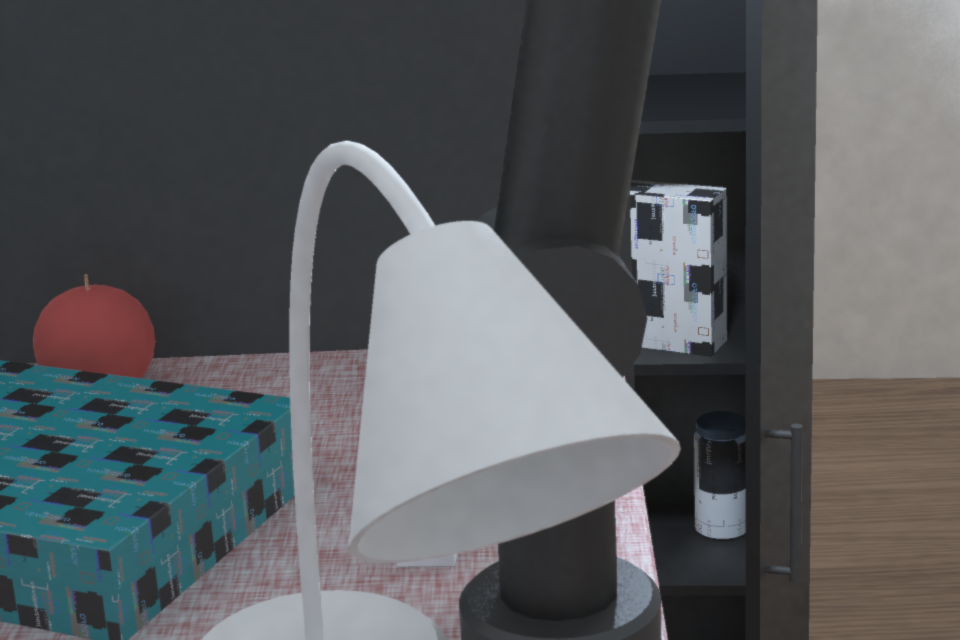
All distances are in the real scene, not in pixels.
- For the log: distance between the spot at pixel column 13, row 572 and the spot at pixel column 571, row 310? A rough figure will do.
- approx. 0.3 m
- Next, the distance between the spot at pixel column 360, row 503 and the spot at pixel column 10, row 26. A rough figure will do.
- approx. 0.7 m
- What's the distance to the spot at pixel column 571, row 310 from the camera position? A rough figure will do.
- approx. 0.8 m
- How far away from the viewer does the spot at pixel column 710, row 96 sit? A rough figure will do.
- approx. 2.1 m
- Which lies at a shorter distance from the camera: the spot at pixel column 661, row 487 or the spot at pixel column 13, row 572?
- the spot at pixel column 13, row 572
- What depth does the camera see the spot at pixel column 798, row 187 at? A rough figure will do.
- approx. 1.9 m
